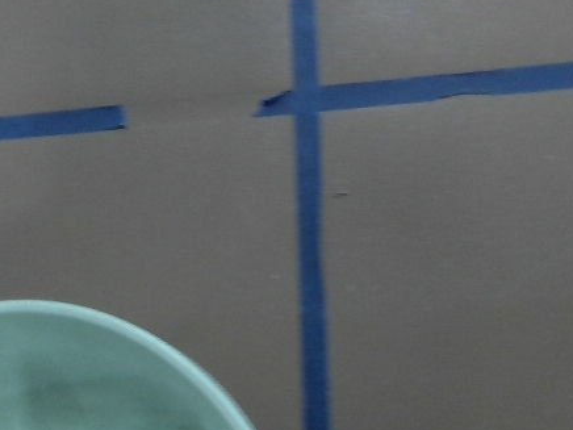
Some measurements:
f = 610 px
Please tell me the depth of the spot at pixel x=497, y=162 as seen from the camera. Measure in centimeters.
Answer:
22.9 cm
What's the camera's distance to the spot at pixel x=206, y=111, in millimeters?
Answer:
238 mm
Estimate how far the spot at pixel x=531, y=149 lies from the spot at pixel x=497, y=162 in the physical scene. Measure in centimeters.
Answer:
1.3 cm
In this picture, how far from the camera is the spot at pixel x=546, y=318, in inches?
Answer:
8.7 in
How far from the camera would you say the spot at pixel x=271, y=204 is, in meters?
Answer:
0.231 m
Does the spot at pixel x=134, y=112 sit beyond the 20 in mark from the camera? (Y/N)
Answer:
N
